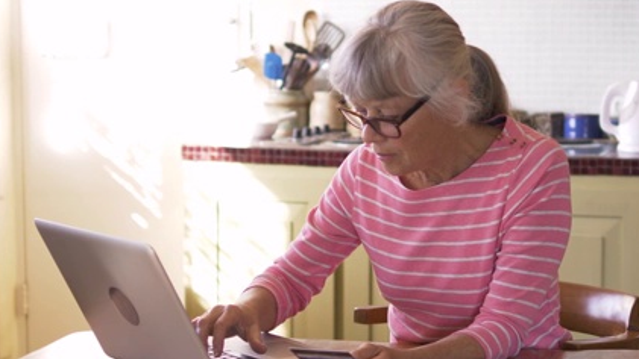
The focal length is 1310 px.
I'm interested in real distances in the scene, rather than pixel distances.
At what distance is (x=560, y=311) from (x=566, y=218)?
0.39 meters

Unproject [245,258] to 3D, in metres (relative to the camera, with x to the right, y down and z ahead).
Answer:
(-0.21, 0.22, 3.74)

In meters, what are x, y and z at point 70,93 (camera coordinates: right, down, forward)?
(-0.84, -0.29, 4.43)

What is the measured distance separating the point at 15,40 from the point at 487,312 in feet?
9.43

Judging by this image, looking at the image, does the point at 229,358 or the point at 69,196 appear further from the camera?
the point at 69,196

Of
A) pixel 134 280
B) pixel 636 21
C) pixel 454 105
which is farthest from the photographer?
pixel 636 21

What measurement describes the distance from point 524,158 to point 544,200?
3.6 inches

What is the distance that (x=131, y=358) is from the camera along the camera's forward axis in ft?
6.28

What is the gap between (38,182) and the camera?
176 inches

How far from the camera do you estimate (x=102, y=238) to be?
1765 mm

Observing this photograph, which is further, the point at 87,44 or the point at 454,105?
the point at 87,44

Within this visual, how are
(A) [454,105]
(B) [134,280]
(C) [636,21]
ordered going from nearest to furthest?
(B) [134,280] < (A) [454,105] < (C) [636,21]

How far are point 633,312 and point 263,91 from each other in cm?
220

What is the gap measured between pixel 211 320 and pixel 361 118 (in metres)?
0.39

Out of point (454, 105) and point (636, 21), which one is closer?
point (454, 105)

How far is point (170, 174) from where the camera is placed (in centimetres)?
436

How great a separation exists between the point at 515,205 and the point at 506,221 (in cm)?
3

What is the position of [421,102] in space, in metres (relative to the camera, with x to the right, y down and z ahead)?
(0.16, -0.12, 2.05)

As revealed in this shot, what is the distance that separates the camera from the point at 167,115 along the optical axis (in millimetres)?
4356

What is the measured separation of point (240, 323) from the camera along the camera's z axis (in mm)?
2016

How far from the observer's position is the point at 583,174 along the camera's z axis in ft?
11.5

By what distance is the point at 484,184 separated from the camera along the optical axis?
6.87 feet

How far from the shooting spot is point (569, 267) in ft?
11.5
